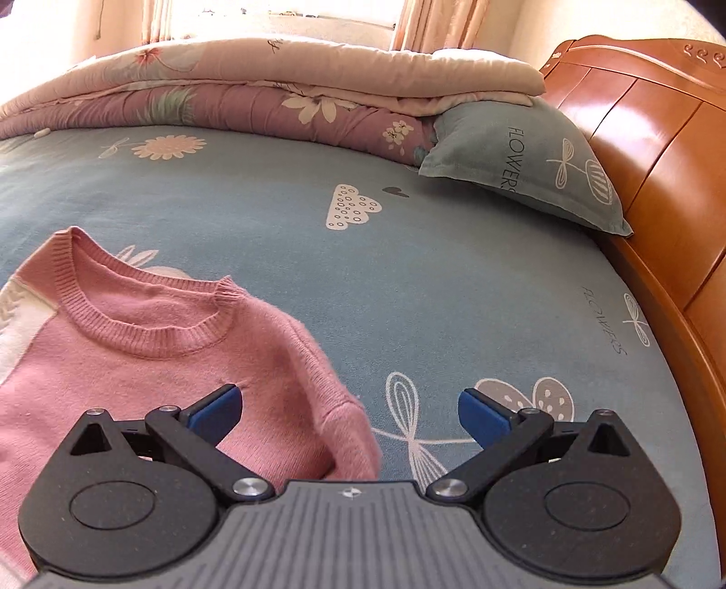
In camera coordinates, the surface at (168, 451) has a depth of 6.9 cm.
The sheet at (454, 272) appears at a camera distance of 38.2 cm.
In the depth comparison of the surface at (263, 266) and the surface at (581, 208), the closer one is the surface at (263, 266).
